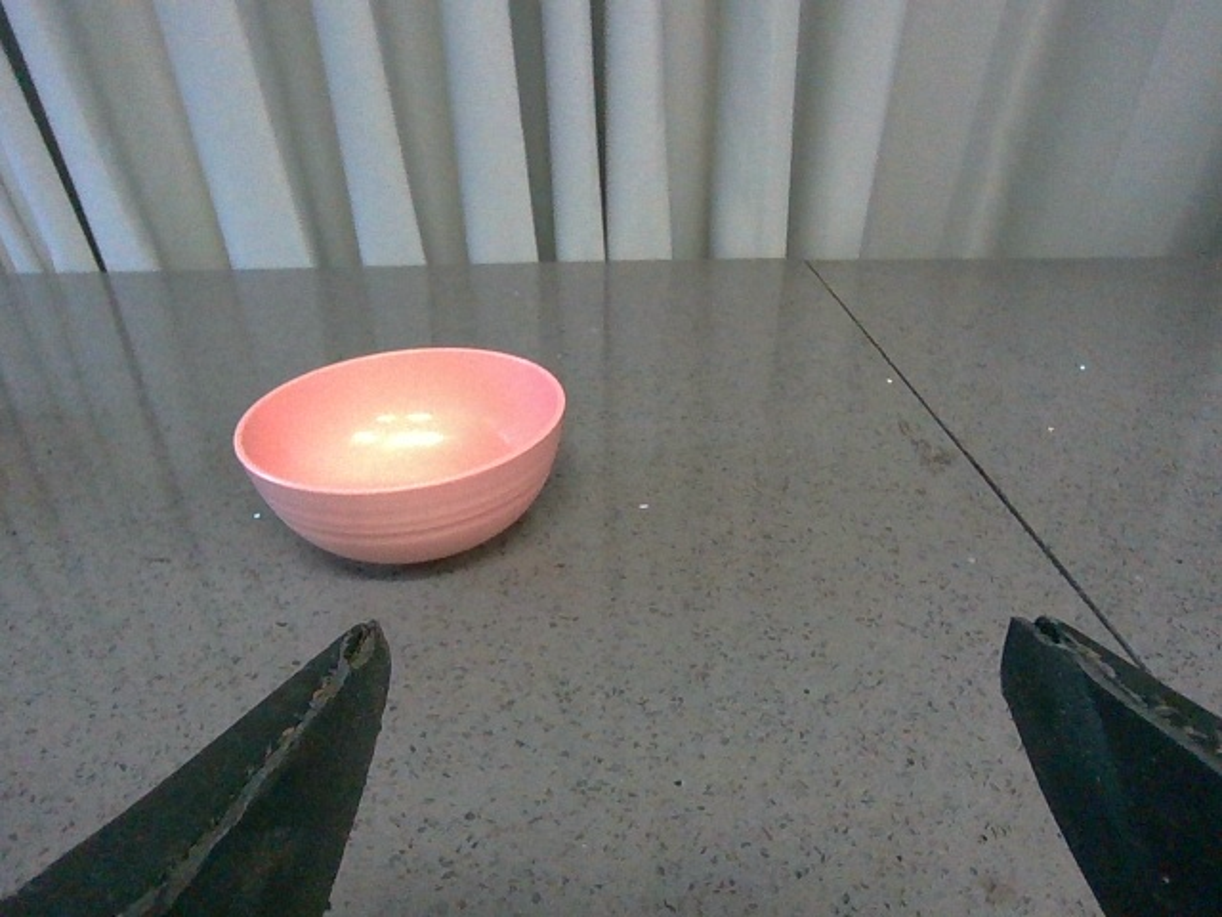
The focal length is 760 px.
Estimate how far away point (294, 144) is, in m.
0.672
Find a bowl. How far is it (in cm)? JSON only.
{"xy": [403, 451], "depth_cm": 38.6}
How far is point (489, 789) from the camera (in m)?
0.225
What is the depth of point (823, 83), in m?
0.663
